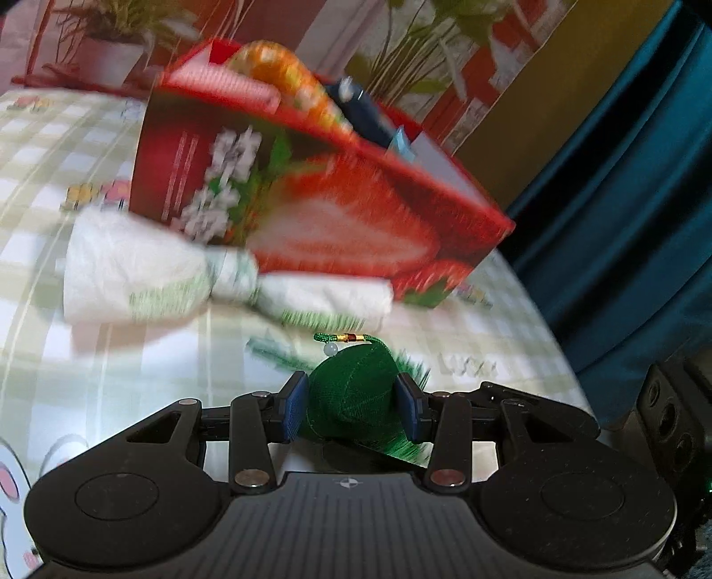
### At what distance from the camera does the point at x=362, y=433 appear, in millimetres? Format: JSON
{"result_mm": 133}

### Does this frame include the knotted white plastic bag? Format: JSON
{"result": true}

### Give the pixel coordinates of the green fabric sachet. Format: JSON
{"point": [352, 401]}

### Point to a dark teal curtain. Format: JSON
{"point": [623, 201]}

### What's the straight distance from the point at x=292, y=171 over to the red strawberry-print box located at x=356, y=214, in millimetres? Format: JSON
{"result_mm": 57}

